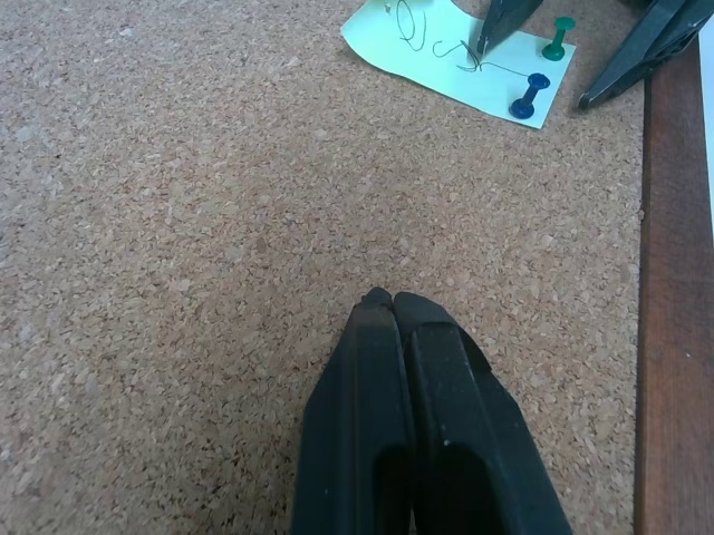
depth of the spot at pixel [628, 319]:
10.9 cm
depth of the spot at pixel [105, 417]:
9.1 cm
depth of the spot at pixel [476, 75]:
15.3 cm
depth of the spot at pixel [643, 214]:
12.6 cm
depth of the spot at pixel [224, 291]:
10.7 cm
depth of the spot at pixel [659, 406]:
9.7 cm
